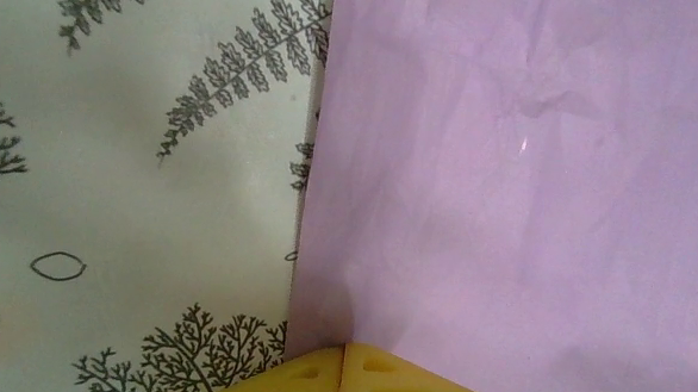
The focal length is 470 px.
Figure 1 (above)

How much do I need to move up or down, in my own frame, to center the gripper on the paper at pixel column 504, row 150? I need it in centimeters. Up: 3.8 centimeters.
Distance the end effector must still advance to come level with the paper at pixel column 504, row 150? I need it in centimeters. 2.4 centimeters.
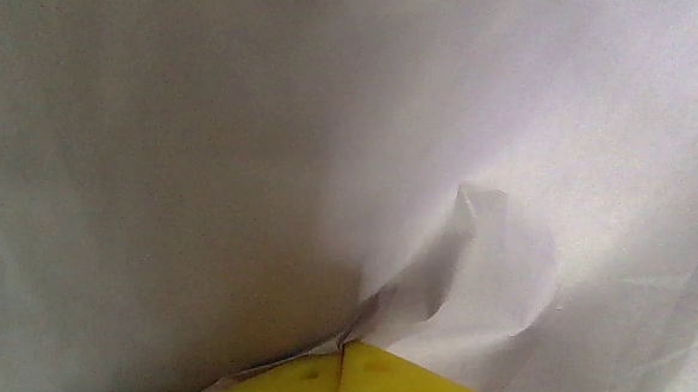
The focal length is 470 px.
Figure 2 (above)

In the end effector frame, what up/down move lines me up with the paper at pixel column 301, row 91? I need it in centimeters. Up: 5.7 centimeters.
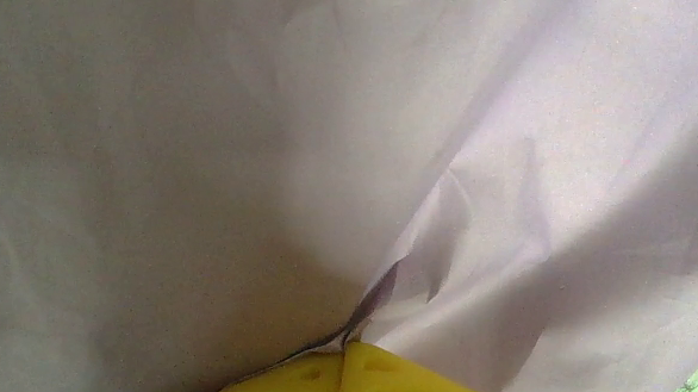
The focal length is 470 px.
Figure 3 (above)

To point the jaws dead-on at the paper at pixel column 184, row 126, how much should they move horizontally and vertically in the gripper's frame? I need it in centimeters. Left: 1.9 centimeters, up: 5.5 centimeters.
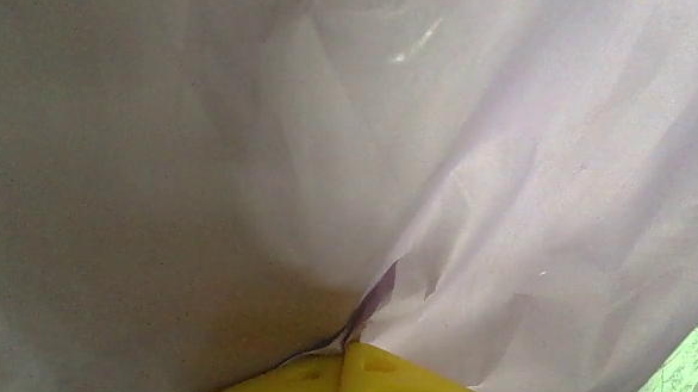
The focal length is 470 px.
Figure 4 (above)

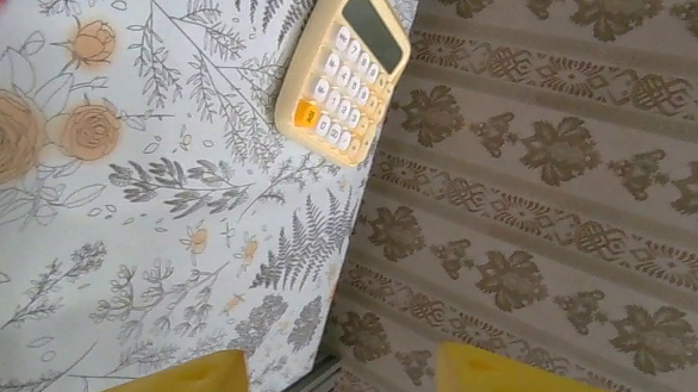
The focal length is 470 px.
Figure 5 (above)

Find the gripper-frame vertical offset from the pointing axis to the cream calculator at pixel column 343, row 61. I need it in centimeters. Up: 1.7 centimeters.
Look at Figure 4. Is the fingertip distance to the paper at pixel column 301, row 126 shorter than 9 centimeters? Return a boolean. True
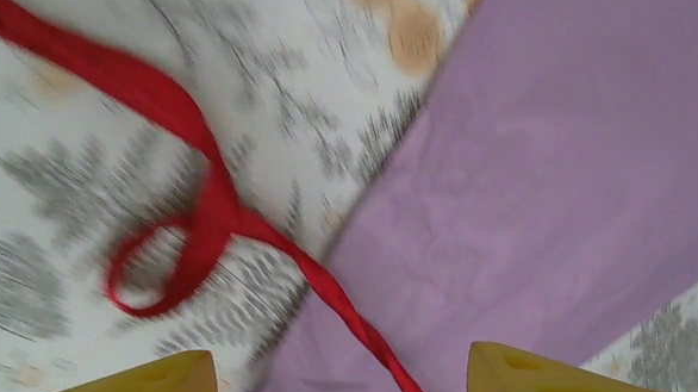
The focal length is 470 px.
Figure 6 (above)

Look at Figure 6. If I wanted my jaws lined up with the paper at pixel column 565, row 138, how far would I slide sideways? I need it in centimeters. Right: 12.4 centimeters.
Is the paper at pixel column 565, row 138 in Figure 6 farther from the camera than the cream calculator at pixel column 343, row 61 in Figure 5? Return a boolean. False
